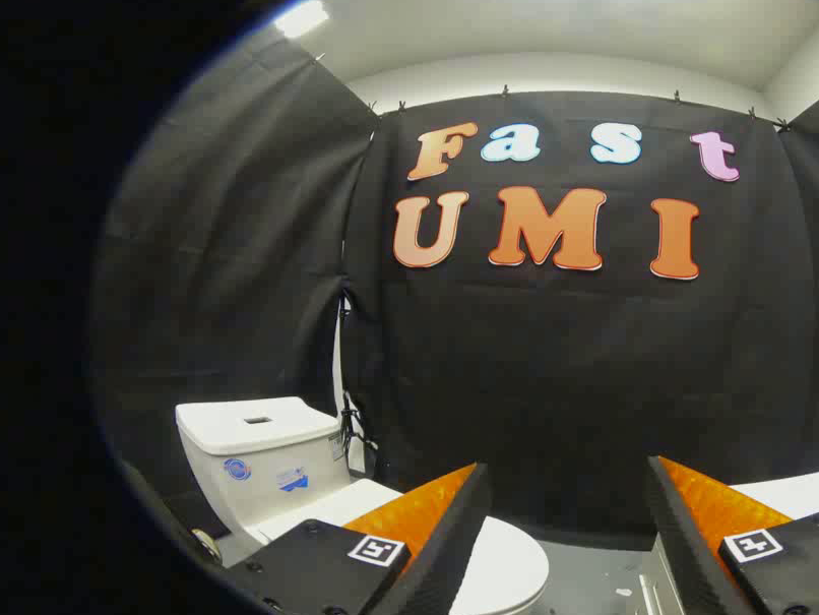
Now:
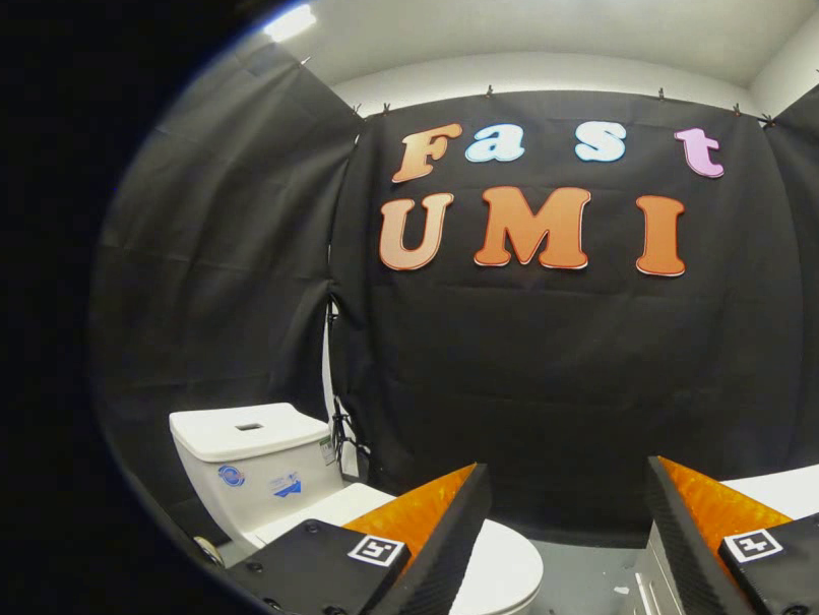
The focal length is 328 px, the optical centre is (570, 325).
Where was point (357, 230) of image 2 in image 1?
[371, 226]
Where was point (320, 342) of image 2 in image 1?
[331, 337]
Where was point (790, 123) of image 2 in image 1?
[805, 128]
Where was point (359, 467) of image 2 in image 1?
[366, 462]
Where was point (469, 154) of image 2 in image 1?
[485, 153]
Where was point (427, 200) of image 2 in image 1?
[442, 198]
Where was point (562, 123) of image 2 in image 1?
[578, 124]
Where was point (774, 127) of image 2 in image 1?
[789, 132]
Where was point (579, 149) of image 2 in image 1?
[595, 151]
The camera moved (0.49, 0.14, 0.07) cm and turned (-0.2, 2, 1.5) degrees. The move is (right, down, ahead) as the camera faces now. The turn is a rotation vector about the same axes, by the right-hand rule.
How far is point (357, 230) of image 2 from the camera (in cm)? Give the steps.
In image 1: (371, 226)
Lens distortion: too large to triangulate
Estimated depth ≈ 117.4 cm
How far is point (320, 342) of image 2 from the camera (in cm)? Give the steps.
In image 1: (331, 337)
Lens distortion: too large to triangulate
Estimated depth ≈ 119.0 cm
